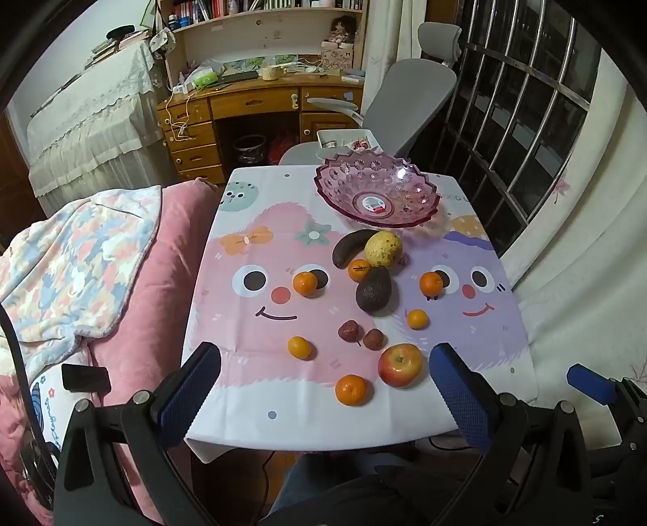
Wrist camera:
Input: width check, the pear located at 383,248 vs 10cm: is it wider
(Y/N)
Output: N
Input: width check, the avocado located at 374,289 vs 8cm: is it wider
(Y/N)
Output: N
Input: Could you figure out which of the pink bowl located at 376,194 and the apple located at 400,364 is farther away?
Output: the pink bowl
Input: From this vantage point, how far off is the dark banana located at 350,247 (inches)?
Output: 18.1in
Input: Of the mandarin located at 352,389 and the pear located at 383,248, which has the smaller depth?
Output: the mandarin
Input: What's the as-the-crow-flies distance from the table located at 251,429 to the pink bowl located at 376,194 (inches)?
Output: 21.8in
